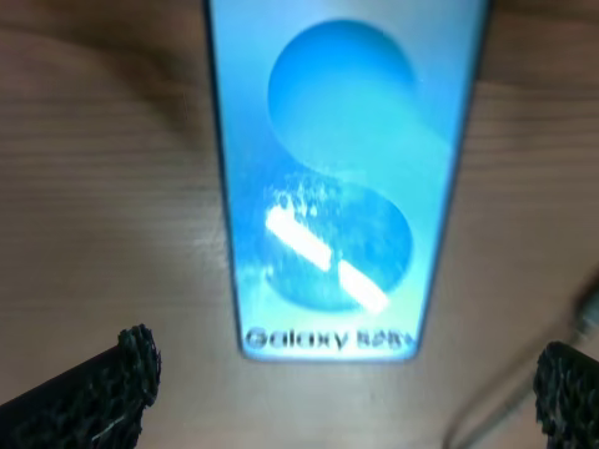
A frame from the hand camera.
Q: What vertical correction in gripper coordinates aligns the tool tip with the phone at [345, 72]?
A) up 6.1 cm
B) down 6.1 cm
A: A
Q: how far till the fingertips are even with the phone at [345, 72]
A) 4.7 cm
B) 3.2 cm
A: A
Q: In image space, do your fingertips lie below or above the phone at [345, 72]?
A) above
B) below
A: B
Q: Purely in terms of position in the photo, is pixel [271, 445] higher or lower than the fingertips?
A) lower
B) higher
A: A
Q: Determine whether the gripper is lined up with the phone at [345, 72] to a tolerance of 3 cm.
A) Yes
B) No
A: B
